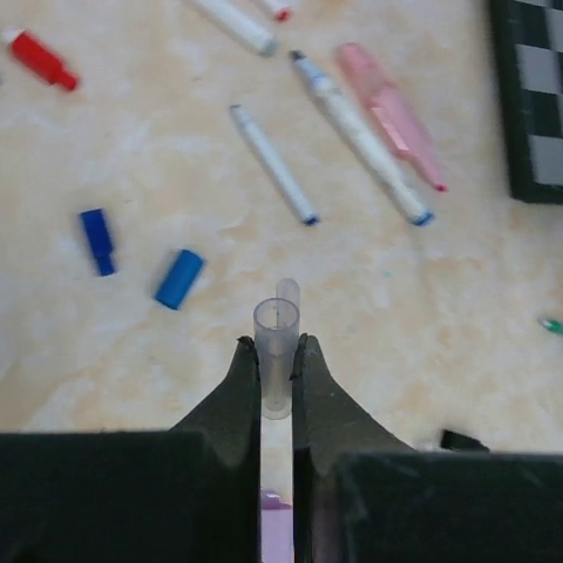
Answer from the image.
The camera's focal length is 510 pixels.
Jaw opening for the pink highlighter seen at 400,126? 2.7 centimeters
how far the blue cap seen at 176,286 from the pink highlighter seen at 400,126 18.3 centimeters
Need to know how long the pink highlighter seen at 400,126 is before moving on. 11.6 centimeters
